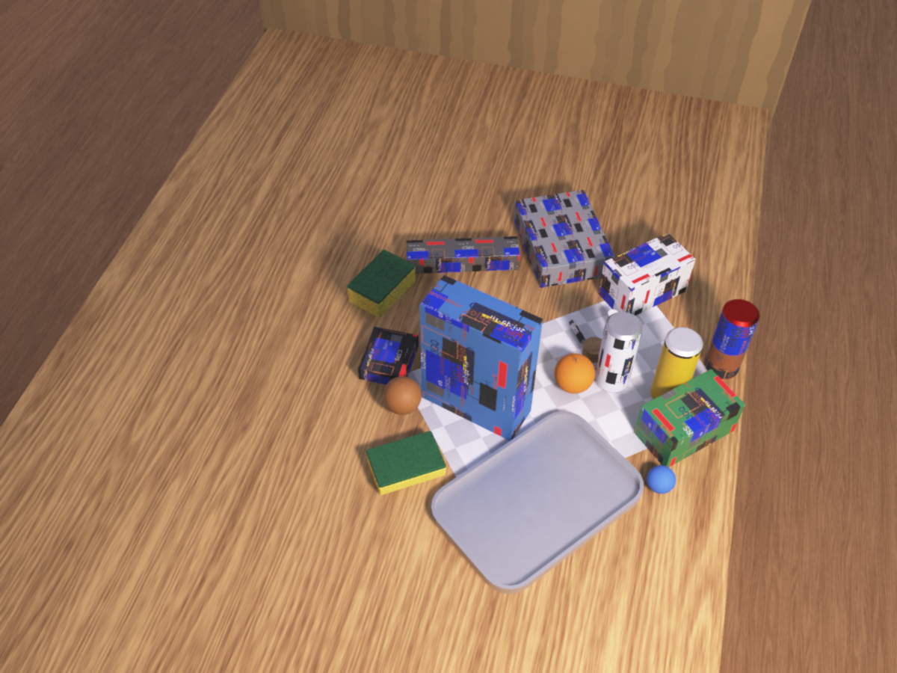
depth from camera for the battery near (577, 331)

1.5 meters

Tell me the distance between the camera and the tray near (536, 501).

1.4 meters

What is the distance between the battery near (577, 331) and the box near (478, 356), measured point to point?

0.3 meters

Estimate depth: the spot at (726, 229).

1.7 meters

Not the pixel distance, the real one: how far is the spot at (217, 516) from the tray near (536, 501)?

0.4 meters

The spot at (614, 27) nearer to the lens than the box near (478, 356)?

No

